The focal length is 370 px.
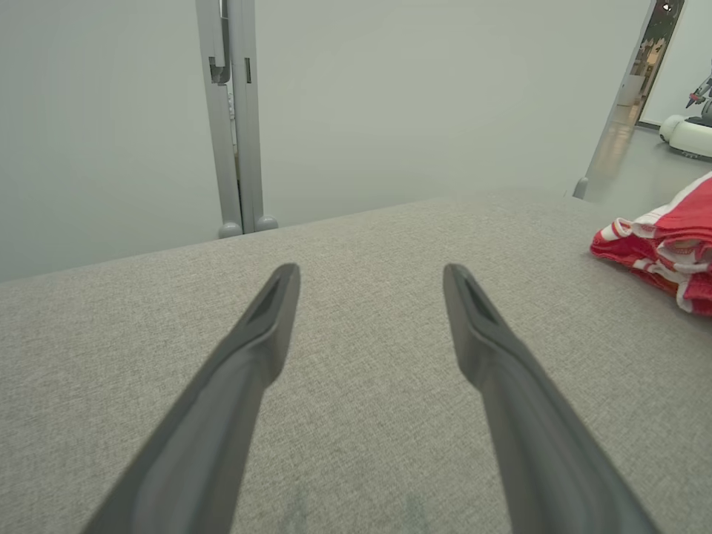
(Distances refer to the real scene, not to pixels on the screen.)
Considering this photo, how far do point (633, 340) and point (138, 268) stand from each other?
381mm

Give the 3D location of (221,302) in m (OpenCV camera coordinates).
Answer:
(-0.093, 0.025, 0.253)

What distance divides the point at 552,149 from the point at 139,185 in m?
0.956

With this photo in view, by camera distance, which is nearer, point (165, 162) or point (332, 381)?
point (332, 381)

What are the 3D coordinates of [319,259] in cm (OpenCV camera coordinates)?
(-3.1, -0.6, 31.3)

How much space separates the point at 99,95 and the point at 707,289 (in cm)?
67.1

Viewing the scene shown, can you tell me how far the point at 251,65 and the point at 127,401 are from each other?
0.506m

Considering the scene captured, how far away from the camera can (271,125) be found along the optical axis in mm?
587

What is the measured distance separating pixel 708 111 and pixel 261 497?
4196mm

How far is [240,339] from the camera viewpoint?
7.7 centimetres

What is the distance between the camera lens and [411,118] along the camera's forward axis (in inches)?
27.87

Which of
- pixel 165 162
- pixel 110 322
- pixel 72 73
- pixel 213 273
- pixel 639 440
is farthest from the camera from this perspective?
pixel 165 162

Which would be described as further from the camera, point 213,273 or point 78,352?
point 213,273

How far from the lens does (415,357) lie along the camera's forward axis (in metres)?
0.222

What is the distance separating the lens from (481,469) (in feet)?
0.555

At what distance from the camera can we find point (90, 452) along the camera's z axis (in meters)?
0.159

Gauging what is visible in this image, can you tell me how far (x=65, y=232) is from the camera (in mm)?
506

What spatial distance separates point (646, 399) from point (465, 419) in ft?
0.396

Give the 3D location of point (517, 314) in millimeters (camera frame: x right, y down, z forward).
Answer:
(118, 35, 265)

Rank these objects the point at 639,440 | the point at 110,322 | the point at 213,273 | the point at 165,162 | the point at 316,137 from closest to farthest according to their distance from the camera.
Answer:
the point at 639,440, the point at 110,322, the point at 213,273, the point at 165,162, the point at 316,137

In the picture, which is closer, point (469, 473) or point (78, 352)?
point (469, 473)

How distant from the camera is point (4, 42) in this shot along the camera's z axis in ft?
1.230

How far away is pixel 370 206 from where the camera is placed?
77.3 cm
